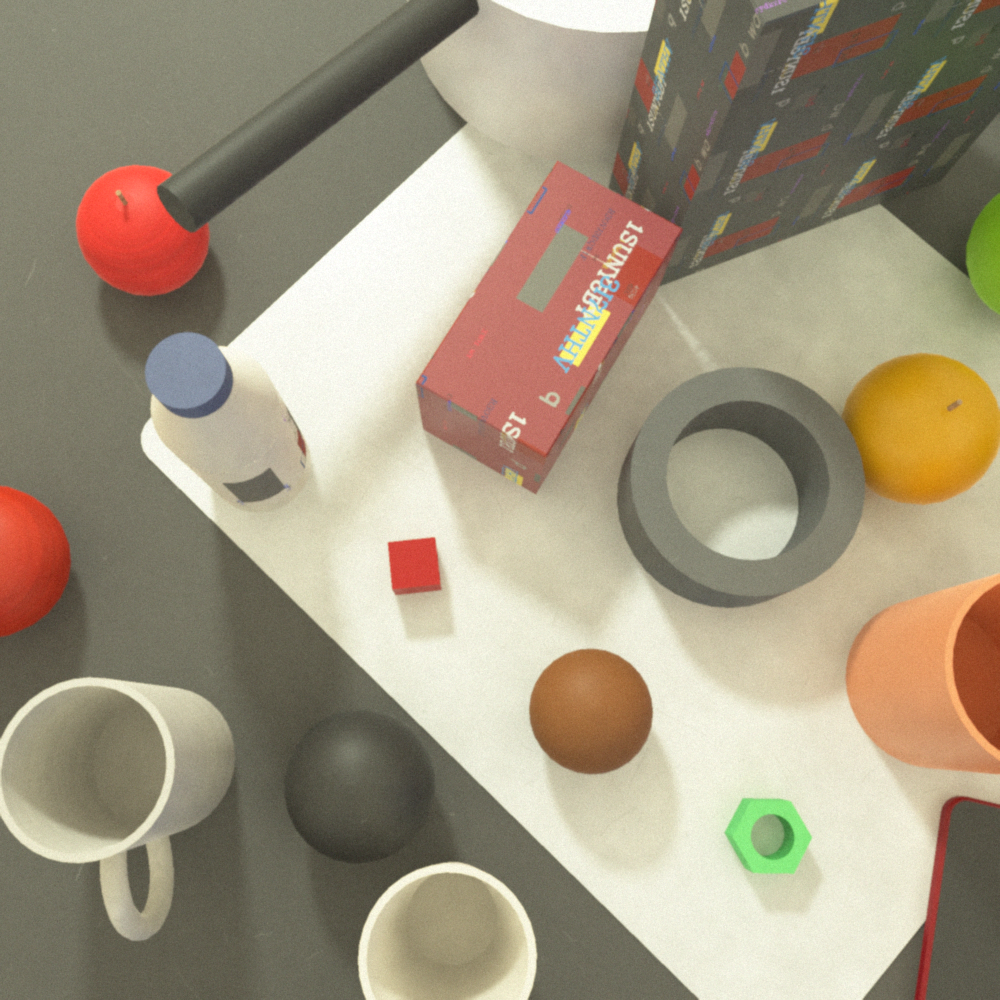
width (the nut at (790, 842)): 3.5 centimetres.
the roll of tape at (796, 441) width (real): 11.6 centimetres.
grip width for the ball at (591, 711): 5.4 centimetres.
